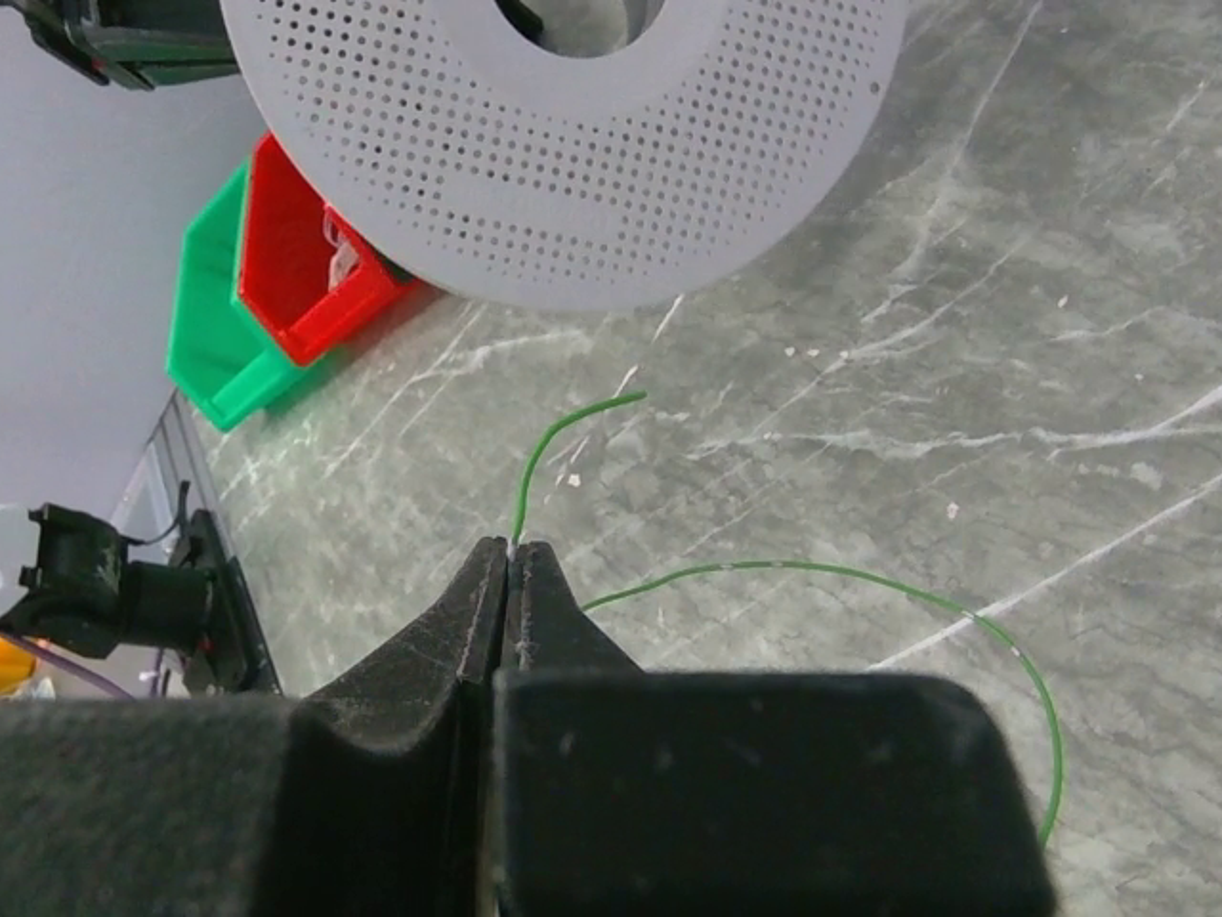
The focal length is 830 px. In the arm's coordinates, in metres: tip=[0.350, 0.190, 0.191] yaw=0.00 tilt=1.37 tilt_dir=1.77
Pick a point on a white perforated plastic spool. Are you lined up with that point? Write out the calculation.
White perforated plastic spool: pixel (571, 182)
Going straight down, the gripper lands at: (923, 674)
Offset right in the image ≈ -0.022 m
Offset up in the image ≈ 0.126 m
Image right, in the arm's axes = (cos(yaw), sin(yaw)) = (cos(0.00), sin(0.00)) = (1.000, 0.000)
Image up, in the arm's axes = (-sin(yaw), cos(yaw)) = (0.000, 1.000)
Move = offset right * image right + offset up * image up = -0.022 * (1.000, 0.000) + 0.126 * (0.000, 1.000) = (-0.022, 0.126) m
Target = tip + move = (0.350, 0.190) + (-0.022, 0.126) = (0.328, 0.316) m
Distance to move = sqrt((-0.022)^2 + 0.126^2) = 0.128 m
Lined up (within 0.02 m)? 0.128 >= 0.02, so no
